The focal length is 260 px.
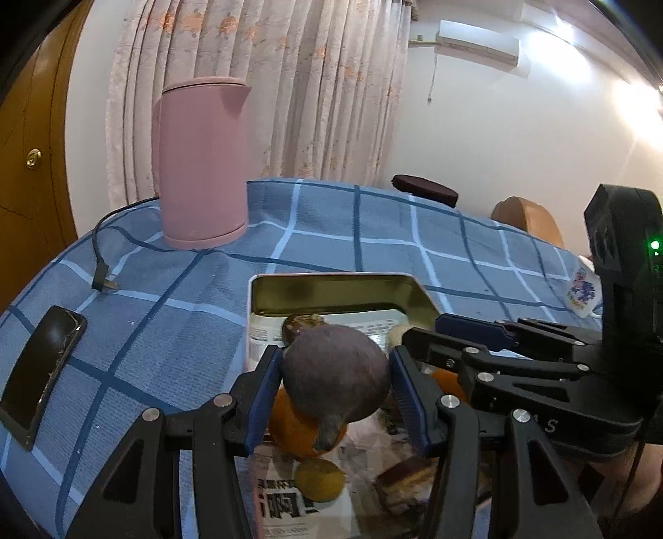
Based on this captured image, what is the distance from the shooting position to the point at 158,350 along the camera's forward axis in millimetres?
166

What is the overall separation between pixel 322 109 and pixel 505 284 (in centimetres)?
140.5

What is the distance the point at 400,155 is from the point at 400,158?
3.2 cm

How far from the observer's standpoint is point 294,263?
30.4 centimetres

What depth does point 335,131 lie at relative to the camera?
4.905 ft

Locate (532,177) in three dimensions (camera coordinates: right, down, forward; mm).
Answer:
(1921, -1051, 1740)

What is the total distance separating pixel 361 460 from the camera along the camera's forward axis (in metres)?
0.131

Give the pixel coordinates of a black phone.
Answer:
[39,369]

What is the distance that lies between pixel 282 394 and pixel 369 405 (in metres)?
0.048

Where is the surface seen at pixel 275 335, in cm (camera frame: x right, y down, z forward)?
(-4.8, 4.1, 20.5)

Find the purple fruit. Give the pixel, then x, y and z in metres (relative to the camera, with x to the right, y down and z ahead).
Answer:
[335,373], at (0.001, 0.031, 0.088)

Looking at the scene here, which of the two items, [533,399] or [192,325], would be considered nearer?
[533,399]

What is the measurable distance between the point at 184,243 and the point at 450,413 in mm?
343

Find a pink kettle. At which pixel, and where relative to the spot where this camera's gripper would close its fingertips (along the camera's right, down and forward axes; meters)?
(204, 166), offset (-0.157, -0.180, 0.124)

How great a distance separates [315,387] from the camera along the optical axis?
88 mm

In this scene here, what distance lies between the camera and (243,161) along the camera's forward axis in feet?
1.007

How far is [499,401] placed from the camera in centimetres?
7.1

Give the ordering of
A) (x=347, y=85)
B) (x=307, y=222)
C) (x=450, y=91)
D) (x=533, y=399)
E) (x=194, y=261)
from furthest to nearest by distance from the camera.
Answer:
1. (x=450, y=91)
2. (x=347, y=85)
3. (x=307, y=222)
4. (x=194, y=261)
5. (x=533, y=399)

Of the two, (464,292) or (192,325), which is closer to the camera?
(192,325)

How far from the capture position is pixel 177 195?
26.4cm
